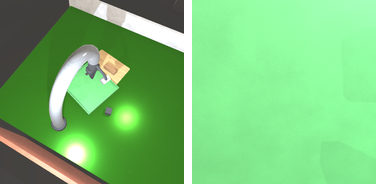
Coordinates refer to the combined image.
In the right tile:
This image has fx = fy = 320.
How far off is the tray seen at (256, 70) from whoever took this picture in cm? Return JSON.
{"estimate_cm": 21.3}

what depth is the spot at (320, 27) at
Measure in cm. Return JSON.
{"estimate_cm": 20.9}

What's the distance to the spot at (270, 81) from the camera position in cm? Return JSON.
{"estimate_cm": 21.8}

